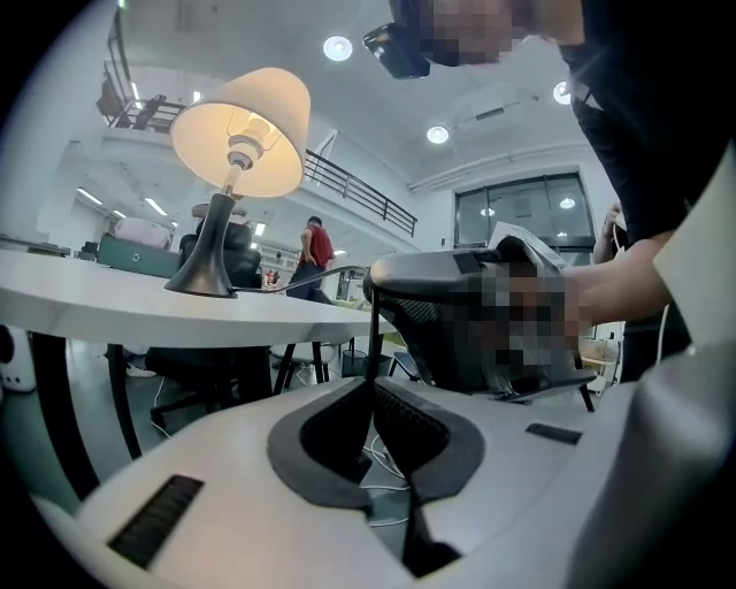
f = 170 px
Question: Estimate depth: the spot at pixel (377, 297).
1: 56.1 cm
2: 11.7 cm
3: 25.6 cm
Answer: 2

Question: i need the depth for the spot at pixel (230, 290)
1: 12.6 cm
2: 18.9 cm
Answer: 2

Question: Say the depth of the spot at pixel (443, 194).
1: 435.9 cm
2: 865.6 cm
Answer: 1

